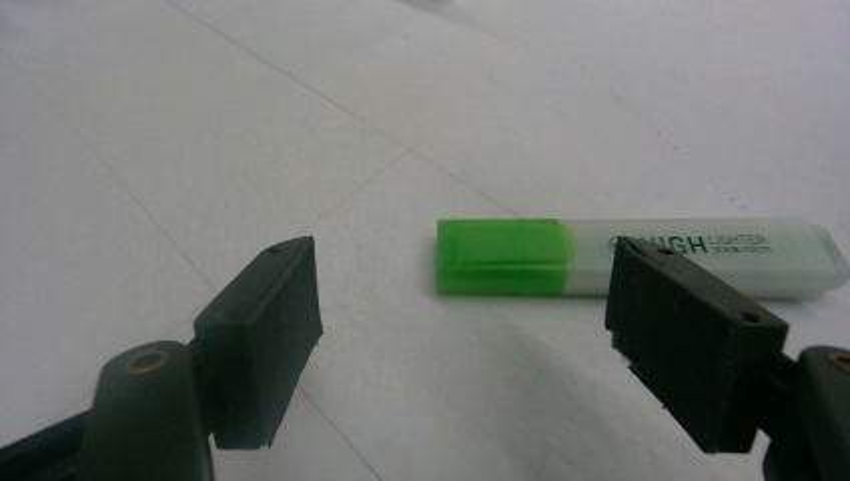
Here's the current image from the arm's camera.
Quick check: the bright green cap at pixel 504,257 wider than 0.01 m?
Answer:
Yes.
depth of the bright green cap at pixel 504,257
Give it in m. Number only.
Answer:
0.137
Measure longest side of the bright green cap at pixel 504,257. Give it in m. Number only.
Answer:
0.041
